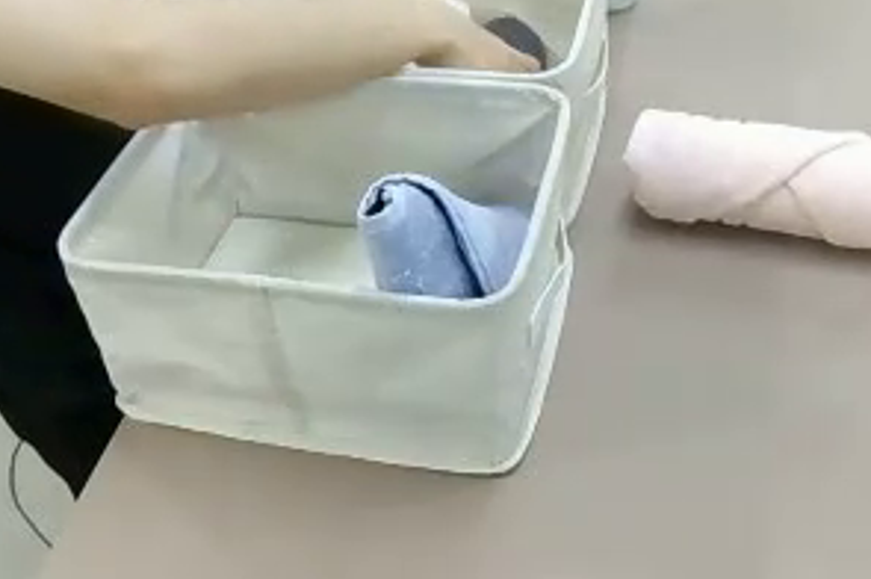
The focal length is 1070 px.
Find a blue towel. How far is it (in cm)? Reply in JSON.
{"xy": [435, 243], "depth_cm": 56.0}
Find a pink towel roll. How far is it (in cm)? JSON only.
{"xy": [848, 190], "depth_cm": 70.4}
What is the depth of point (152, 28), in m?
0.610
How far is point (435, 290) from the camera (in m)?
0.578
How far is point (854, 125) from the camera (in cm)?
85.0
